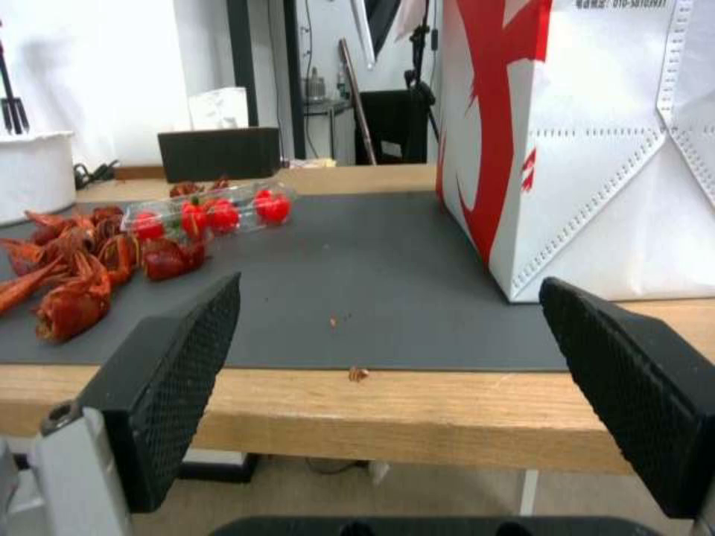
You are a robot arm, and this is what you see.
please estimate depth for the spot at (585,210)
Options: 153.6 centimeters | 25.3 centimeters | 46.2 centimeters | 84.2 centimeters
25.3 centimeters
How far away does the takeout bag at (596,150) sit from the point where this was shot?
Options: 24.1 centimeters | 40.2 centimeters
24.1 centimeters
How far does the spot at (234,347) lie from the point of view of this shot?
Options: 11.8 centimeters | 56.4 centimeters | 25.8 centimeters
25.8 centimeters
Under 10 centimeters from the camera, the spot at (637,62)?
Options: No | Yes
No
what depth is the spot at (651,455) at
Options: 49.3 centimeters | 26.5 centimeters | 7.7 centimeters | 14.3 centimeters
7.7 centimeters
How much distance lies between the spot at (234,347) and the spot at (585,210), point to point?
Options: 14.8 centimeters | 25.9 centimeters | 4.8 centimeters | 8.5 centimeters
25.9 centimeters
